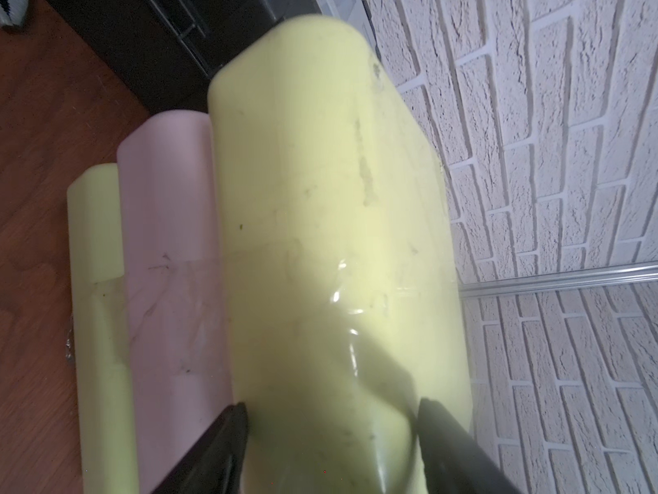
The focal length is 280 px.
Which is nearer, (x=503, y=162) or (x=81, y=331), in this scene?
(x=81, y=331)

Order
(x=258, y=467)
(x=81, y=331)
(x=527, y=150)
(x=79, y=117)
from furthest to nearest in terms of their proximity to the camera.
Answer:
(x=527, y=150), (x=79, y=117), (x=81, y=331), (x=258, y=467)

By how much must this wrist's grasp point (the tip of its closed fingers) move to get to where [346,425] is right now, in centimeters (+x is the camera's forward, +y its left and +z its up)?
(-1.7, -0.2, 0.5)

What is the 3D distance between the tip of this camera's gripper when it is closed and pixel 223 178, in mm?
88

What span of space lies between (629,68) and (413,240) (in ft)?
1.66

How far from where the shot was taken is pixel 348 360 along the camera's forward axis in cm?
7.9

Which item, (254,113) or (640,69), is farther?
(640,69)

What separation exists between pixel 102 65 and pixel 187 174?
8.48 inches

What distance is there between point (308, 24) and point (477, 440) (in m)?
0.80

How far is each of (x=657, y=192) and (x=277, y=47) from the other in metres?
0.72

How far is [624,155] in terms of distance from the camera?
0.45 m

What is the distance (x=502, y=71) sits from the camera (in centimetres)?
40.9

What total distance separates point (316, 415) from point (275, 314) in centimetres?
3.0

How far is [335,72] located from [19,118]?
0.24 meters

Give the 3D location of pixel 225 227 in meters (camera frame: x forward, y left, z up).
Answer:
(0.103, 0.038, 0.006)

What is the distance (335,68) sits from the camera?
9.5cm

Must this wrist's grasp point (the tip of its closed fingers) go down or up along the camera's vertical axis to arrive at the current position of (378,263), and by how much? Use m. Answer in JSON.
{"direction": "up", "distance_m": 0.047}

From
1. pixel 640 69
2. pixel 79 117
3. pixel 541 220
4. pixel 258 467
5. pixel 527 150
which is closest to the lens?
pixel 258 467

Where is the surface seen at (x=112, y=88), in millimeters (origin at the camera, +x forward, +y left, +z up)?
(253, 192, 132)

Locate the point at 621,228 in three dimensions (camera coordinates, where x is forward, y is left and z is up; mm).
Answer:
(557, -607, 36)

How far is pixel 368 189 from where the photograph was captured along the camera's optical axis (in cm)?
9.1

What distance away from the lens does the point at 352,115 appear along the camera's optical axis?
94 mm

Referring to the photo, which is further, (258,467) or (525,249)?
(525,249)

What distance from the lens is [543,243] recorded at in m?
0.63

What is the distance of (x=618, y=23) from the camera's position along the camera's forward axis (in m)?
0.34

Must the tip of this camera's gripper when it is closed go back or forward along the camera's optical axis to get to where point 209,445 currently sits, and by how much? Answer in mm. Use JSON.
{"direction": "back", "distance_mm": 23}

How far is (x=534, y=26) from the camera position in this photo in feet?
1.20
